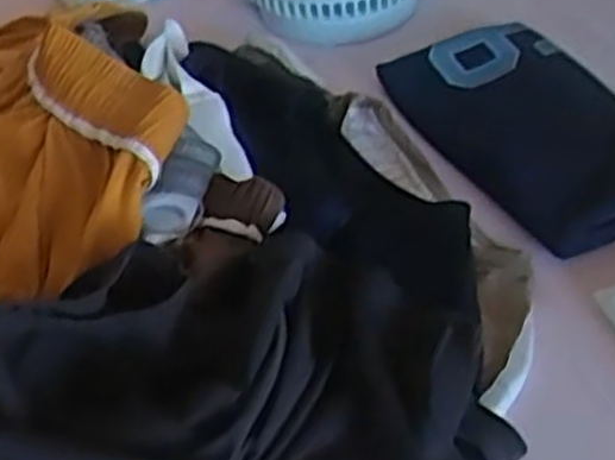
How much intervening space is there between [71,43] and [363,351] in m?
0.285

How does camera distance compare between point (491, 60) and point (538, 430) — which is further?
point (491, 60)

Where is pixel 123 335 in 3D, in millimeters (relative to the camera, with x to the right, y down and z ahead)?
(-99, 57, 496)

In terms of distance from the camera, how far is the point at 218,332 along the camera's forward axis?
19.91 inches

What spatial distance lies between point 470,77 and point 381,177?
0.448ft

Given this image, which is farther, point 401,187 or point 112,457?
point 401,187

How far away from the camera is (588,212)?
647 mm

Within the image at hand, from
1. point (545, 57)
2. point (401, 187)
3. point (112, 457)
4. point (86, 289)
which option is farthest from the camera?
point (545, 57)

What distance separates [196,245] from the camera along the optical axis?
0.550m

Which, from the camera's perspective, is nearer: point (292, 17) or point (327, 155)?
point (327, 155)

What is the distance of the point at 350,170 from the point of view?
0.686 metres

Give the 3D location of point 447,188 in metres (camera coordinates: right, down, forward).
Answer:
(0.102, -0.030, 0.665)

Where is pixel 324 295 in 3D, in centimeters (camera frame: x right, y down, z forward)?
(1.0, 3.8, 53.3)

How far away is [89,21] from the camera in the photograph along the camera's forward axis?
68.3 centimetres

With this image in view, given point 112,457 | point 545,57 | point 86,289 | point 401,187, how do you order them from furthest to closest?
point 545,57, point 401,187, point 86,289, point 112,457

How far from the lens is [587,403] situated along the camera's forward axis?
0.534 m

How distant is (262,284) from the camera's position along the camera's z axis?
52.3cm

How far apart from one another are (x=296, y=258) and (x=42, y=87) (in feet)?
0.737

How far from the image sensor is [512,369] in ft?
1.820

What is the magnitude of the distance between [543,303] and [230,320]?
0.211m

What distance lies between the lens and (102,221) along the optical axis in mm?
534

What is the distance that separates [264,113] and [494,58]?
0.207m

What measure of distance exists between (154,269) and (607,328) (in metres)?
0.277
